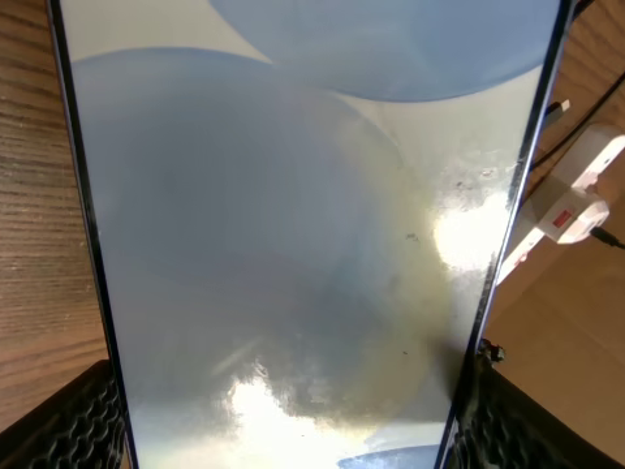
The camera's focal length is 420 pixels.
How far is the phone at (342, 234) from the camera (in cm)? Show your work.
Actual span: about 7.6 cm
Edge pixels: (90, 234), (508, 234)
Apparent span = 508 - 90 = 418 px
Depth = focal length * actual span / apparent span = 420 * 7.6 / 418 = 7.6 cm
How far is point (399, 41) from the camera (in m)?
0.063
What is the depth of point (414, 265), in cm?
7.8
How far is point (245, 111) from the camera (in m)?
0.068
